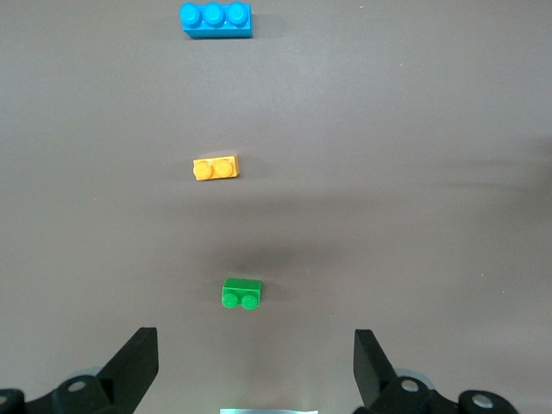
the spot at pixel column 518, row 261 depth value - 0.58 meters
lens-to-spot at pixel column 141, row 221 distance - 0.57 meters
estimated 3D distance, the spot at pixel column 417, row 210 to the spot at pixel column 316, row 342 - 0.30 meters
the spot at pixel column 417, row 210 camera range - 0.56 meters
